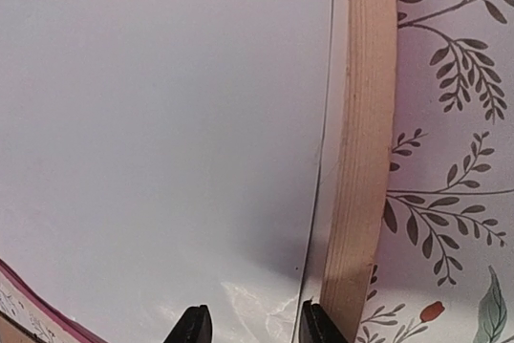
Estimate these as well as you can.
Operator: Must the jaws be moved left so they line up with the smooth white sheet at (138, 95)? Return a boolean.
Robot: true
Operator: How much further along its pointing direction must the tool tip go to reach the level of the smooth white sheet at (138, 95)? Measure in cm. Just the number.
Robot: 8.0
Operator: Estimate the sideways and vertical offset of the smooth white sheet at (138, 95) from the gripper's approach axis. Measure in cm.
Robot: 5.3 to the left; 5.0 up
